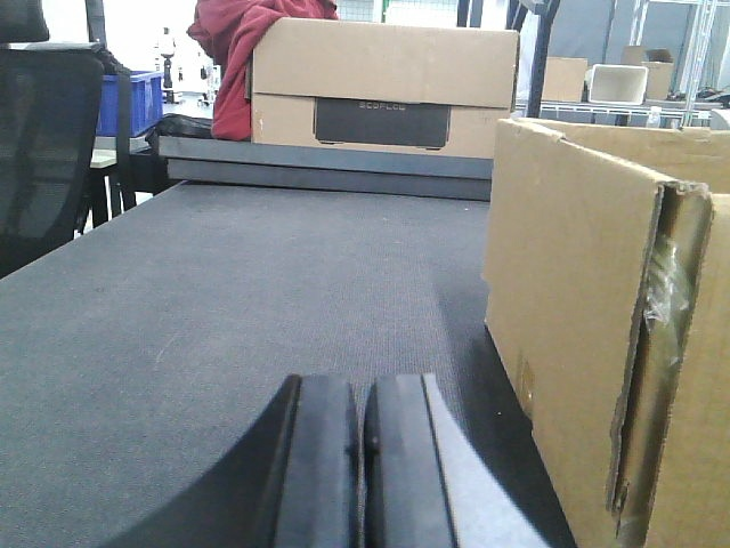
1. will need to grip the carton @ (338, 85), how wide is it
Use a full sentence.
The estimated width of the carton @ (338, 85) is 8.2 inches.
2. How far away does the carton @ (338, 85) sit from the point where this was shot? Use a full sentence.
The distance from the camera to the carton @ (338, 85) comes out to 38.4 inches.
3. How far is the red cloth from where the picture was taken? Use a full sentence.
The red cloth sits 39.5 inches from the camera.
